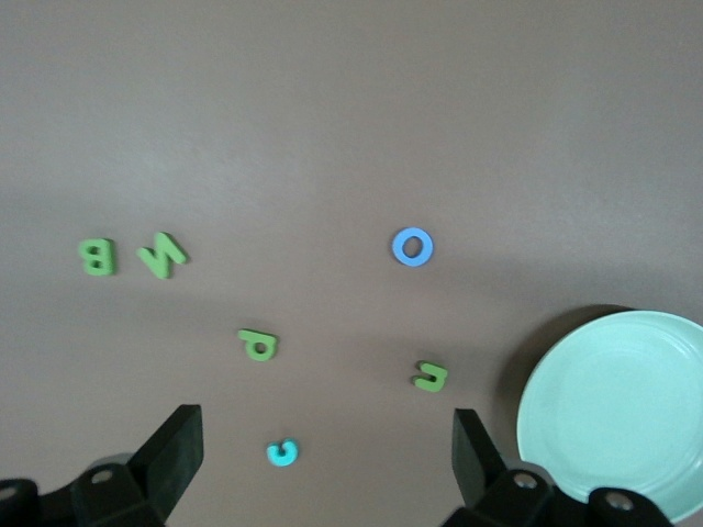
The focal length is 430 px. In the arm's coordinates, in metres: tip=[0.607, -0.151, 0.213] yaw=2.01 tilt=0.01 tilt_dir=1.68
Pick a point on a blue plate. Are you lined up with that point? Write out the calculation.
Blue plate: pixel (611, 412)
Spot straight below the gripper: (341, 317)
Gap right in the picture ≈ 0.241 m
Gap up in the picture ≈ -0.092 m
Picture right, in the arm's axes = (cos(yaw), sin(yaw)) = (cos(2.01), sin(2.01)) = (-0.425, 0.905)
Picture up, in the arm's axes = (-sin(yaw), cos(yaw)) = (-0.905, -0.425)
Move = gap right × picture right + gap up × picture up = 0.241 × (-0.425, 0.905) + (-0.092) × (-0.905, -0.425) = (-0.019, 0.257) m
New position = tip + move = (0.607, -0.151) + (-0.019, 0.257) = (0.588, 0.106) m
Distance to move = √((-0.019)² + 0.257²) = 0.258 m
Lined up (within 0.02 m)? 0.258 ≥ 0.02, so no
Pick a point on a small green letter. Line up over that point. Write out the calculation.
Small green letter: pixel (96, 251)
Spot straight below the gripper: (341, 317)
Gap right in the picture ≈ -0.210 m
Gap up in the picture ≈ 0.063 m
Picture right, in the arm's axes = (cos(yaw), sin(yaw)) = (cos(2.01), sin(2.01)) = (-0.425, 0.905)
Picture up, in the arm's axes = (-sin(yaw), cos(yaw)) = (-0.905, -0.425)
Move = gap right × picture right + gap up × picture up = -0.210 × (-0.425, 0.905) + 0.063 × (-0.905, -0.425) = (0.032, -0.217) m
New position = tip + move = (0.607, -0.151) + (0.032, -0.217) = (0.639, -0.368) m
Distance to move = √(0.032² + (-0.217)²) = 0.219 m
Lined up to begin with (within 0.02 m)? 0.219 ≥ 0.02, so no
